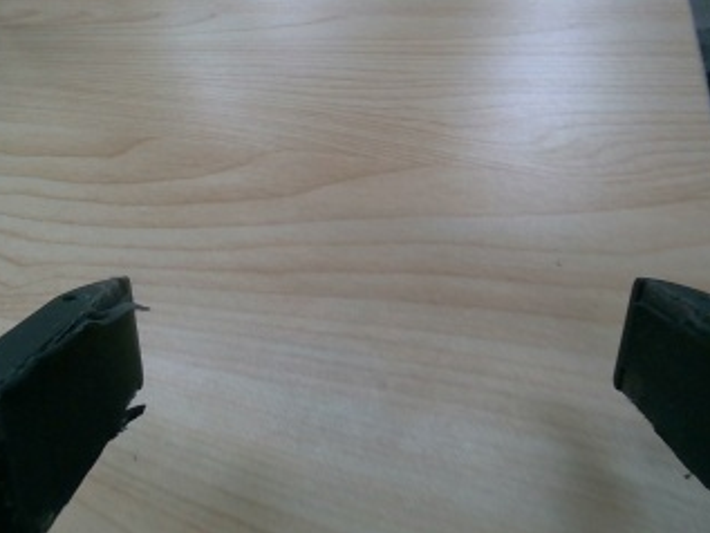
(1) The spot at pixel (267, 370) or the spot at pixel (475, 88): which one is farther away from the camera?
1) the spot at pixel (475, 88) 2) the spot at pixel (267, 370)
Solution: 1
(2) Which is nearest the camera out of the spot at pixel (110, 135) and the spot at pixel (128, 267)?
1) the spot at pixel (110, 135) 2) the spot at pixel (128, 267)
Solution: 2
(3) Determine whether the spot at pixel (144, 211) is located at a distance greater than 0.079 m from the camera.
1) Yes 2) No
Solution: 1
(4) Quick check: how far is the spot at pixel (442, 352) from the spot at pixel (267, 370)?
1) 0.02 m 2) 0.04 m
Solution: 2
